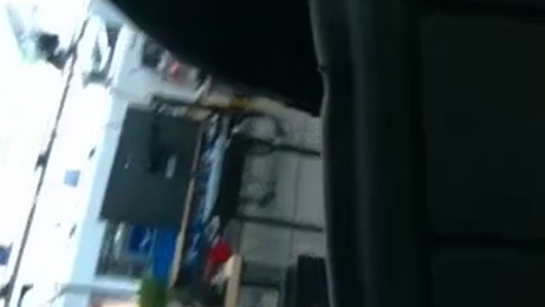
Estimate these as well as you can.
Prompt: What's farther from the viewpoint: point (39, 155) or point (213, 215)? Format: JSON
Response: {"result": "point (39, 155)"}

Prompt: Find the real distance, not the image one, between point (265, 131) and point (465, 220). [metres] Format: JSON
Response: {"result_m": 3.20}

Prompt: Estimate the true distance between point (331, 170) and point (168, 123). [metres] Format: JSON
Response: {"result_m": 3.21}

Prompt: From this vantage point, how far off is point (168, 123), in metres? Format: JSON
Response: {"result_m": 3.22}

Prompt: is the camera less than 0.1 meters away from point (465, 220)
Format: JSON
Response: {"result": true}

